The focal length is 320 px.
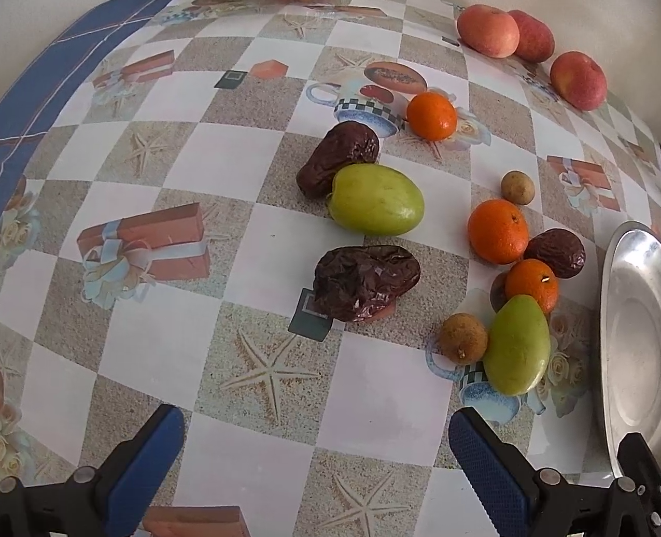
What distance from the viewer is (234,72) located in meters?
0.230

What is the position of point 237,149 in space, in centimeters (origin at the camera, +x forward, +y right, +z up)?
(20.4, -6.2, 8.4)

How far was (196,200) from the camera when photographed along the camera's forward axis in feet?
0.616

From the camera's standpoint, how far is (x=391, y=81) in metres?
0.239

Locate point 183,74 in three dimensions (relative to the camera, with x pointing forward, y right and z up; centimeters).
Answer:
(22.9, -12.8, 18.2)

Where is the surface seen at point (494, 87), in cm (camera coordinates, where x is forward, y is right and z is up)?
(25.2, 16.4, 18.8)

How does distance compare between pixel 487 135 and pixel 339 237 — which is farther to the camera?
pixel 487 135

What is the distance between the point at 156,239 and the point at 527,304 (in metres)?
0.218

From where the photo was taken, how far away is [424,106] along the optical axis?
19.6 cm

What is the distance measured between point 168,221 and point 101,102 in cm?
18.3

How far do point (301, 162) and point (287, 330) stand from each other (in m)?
0.110

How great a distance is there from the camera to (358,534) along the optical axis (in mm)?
128

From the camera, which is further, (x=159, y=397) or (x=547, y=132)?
(x=547, y=132)

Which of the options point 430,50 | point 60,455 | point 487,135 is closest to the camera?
point 60,455

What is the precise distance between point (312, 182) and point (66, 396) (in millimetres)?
205

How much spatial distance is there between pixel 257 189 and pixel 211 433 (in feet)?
0.481

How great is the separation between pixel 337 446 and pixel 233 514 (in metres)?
0.070

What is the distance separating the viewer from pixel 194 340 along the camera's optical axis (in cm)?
15.9

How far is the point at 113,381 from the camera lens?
14.6 centimetres

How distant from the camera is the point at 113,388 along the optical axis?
0.473ft

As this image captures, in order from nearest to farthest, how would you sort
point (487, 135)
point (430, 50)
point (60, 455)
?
1. point (60, 455)
2. point (487, 135)
3. point (430, 50)

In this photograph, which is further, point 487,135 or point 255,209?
point 487,135

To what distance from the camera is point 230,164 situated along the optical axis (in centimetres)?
19.9
